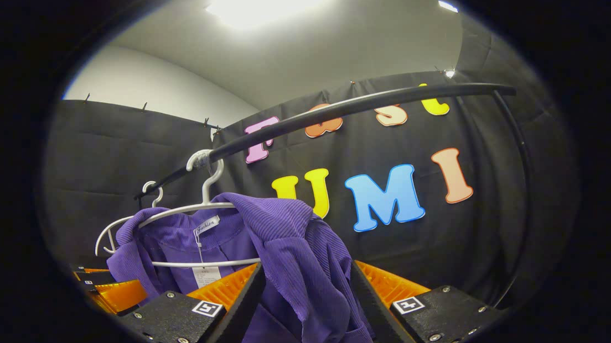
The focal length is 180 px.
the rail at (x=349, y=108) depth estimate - 6.4in
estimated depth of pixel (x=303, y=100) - 44.3in
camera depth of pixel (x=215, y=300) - 2.8in
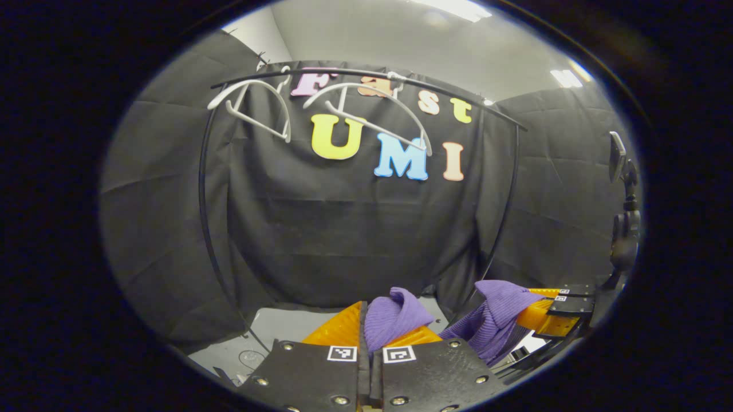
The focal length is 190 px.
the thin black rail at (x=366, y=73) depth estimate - 12.0in
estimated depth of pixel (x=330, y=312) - 40.4in
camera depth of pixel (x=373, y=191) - 38.4in
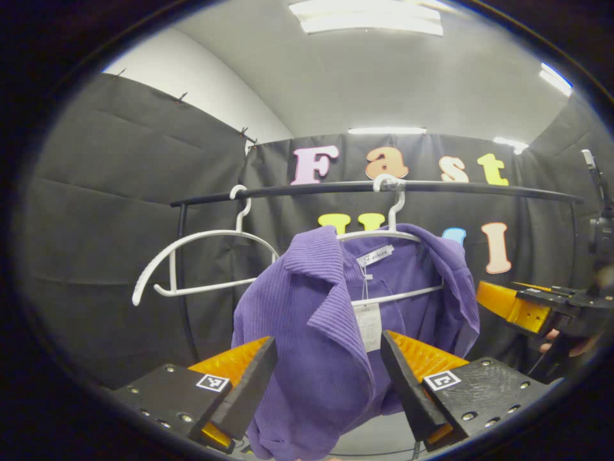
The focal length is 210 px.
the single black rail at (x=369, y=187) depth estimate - 11.3in
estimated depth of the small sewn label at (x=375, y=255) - 10.4in
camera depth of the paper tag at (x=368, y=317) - 9.2in
